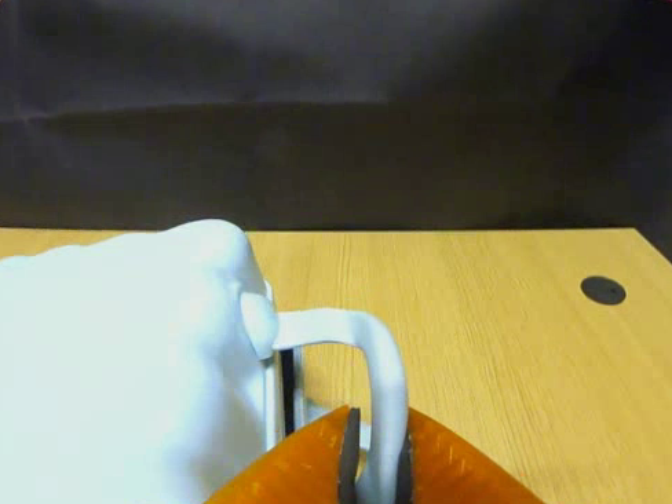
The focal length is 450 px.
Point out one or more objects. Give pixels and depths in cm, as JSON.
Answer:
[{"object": "wooden tabletop", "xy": [609, 416], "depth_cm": 26.7}, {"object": "black cloth wall", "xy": [389, 99], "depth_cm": 42.0}]

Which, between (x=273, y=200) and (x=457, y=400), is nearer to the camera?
(x=457, y=400)

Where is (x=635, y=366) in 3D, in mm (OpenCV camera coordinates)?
(258, 121, 306)

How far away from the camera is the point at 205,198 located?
0.49 metres

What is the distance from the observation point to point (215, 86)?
0.41 metres

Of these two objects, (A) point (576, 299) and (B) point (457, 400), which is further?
(A) point (576, 299)

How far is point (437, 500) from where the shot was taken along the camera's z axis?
0.09 metres

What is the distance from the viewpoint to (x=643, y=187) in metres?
0.48

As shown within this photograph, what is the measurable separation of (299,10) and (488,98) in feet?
0.73

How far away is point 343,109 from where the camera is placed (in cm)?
42.7

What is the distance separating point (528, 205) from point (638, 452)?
358 mm

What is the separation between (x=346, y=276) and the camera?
0.45 metres

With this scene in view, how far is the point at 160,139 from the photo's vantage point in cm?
44.1

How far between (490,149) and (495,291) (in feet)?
0.59

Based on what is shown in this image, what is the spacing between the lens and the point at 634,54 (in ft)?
1.22

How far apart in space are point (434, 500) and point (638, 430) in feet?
0.91

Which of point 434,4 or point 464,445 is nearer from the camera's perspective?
point 464,445

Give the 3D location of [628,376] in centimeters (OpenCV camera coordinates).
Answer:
(24.5, 12.7, 29.8)
